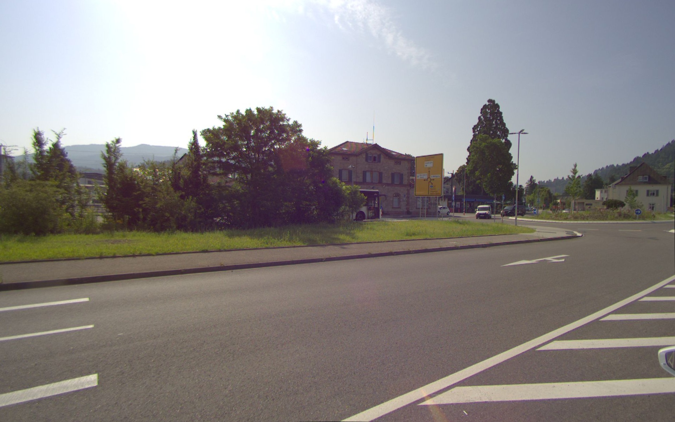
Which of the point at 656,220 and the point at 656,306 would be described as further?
the point at 656,220

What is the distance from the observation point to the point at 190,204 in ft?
49.4

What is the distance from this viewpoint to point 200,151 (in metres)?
17.9

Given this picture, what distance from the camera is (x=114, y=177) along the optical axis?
15.8 metres

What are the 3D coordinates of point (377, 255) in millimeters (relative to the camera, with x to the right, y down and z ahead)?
(1242, 1326, 11517)

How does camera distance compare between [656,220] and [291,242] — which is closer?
[291,242]

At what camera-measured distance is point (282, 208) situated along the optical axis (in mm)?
23926

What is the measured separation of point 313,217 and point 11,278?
17.7m

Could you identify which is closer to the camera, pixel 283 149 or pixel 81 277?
pixel 81 277

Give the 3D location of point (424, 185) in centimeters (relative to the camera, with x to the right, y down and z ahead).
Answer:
(774, -248, 3160)

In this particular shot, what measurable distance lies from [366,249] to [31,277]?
8687mm

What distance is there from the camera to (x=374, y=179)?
5323cm

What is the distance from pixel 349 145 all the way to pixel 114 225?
1670 inches

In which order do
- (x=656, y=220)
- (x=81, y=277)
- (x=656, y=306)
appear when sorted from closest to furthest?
(x=656, y=306)
(x=81, y=277)
(x=656, y=220)

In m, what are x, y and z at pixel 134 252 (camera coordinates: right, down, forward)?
(-5.66, 1.03, 9.53)

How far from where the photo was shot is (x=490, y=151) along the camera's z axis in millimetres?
76870

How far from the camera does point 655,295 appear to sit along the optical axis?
6483 mm

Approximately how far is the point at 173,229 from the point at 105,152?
6.53 metres

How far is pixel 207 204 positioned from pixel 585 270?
56.2 feet

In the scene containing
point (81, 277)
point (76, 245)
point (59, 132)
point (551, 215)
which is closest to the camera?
point (81, 277)

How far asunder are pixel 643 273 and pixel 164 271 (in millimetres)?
11673

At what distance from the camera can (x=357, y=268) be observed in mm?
9013

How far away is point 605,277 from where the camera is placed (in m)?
7.93
